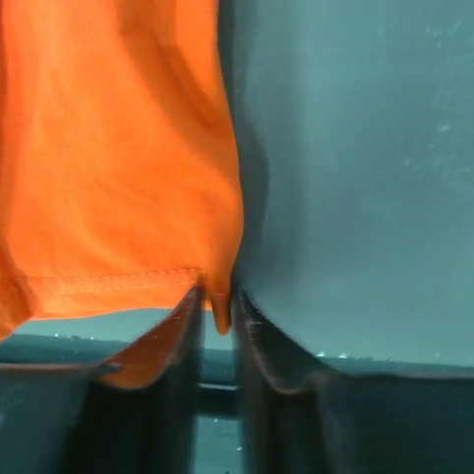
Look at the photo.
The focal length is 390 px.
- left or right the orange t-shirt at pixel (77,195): left
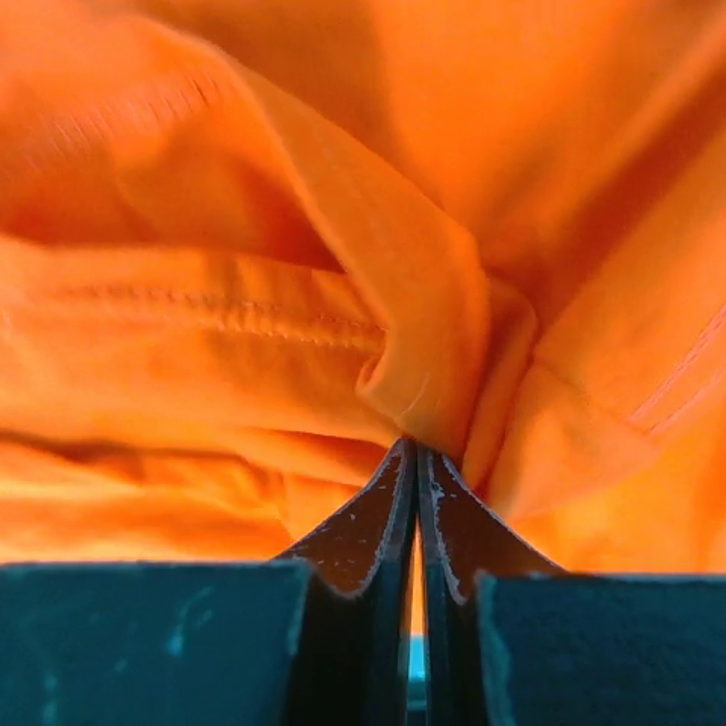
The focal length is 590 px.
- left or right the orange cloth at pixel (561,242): right
